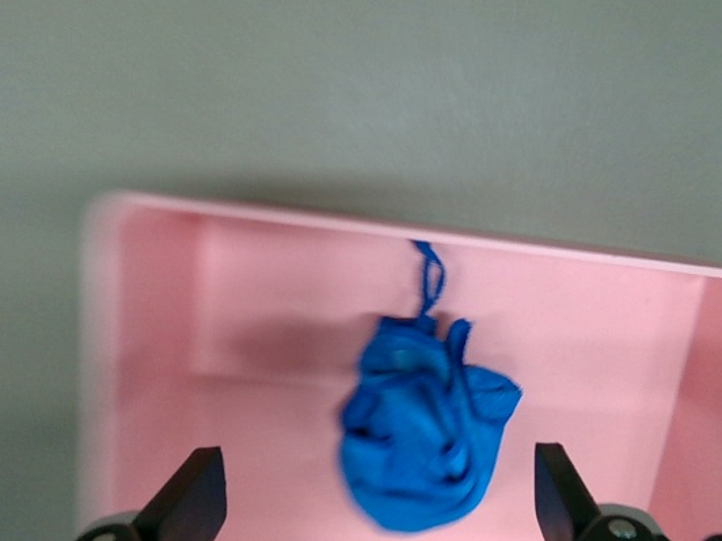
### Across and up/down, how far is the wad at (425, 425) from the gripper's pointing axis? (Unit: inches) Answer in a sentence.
To line the gripper up with the wad at (425, 425) in its own frame, it should move 0.7 inches right and 1.3 inches down.

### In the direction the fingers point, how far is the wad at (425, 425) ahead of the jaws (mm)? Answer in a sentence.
Depth-wise, along the approach, the wad at (425, 425) lies in front of the fingers by 98 millimetres.

